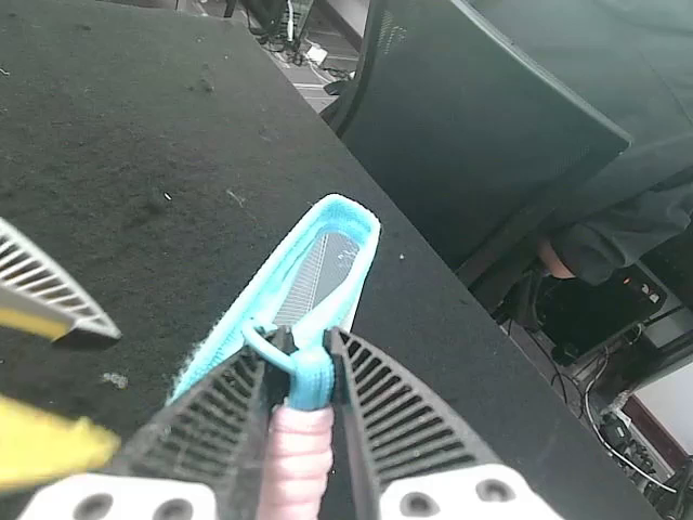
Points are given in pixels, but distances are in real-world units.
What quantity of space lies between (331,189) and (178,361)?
0.866 ft

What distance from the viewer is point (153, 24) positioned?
609 mm

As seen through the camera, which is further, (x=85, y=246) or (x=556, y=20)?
(x=556, y=20)

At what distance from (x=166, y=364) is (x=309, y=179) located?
264mm

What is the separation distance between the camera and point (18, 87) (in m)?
0.46

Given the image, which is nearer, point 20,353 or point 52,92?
point 20,353

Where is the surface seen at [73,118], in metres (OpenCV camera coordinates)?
(-0.249, -0.127, 0.458)

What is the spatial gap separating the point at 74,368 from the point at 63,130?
23.7cm

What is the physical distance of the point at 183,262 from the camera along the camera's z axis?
404 mm

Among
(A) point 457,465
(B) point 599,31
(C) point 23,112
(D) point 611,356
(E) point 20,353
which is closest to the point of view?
(A) point 457,465

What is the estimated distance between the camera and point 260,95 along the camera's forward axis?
1.974 ft

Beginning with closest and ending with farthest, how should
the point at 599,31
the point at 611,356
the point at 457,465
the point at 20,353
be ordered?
the point at 457,465 < the point at 20,353 < the point at 599,31 < the point at 611,356

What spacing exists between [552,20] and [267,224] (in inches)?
17.00

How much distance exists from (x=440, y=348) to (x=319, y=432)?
1.159 feet

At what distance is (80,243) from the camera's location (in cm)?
38.0

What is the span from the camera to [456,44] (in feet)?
1.92

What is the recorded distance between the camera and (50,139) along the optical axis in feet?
1.42

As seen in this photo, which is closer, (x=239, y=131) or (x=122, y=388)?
(x=122, y=388)

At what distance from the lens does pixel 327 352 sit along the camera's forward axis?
0.400 feet

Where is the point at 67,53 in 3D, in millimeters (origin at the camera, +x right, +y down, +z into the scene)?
(-285, -211, 513)

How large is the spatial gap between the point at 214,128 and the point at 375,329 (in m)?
0.28

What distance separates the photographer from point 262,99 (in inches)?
23.57

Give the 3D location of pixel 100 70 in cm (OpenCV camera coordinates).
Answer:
(-25.2, -19.3, 51.5)
